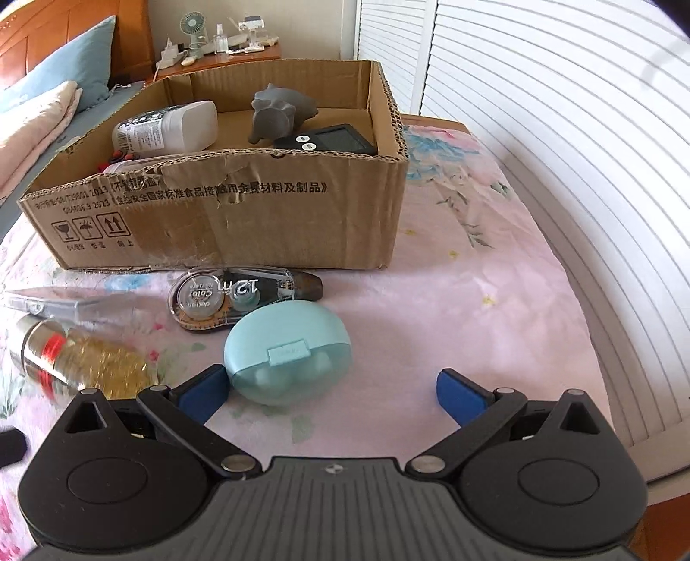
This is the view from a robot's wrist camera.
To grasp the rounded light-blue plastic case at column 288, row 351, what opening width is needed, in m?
0.057 m.
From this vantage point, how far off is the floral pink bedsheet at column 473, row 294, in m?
0.179 m.
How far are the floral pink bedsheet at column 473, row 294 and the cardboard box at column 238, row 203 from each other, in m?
0.140 m.
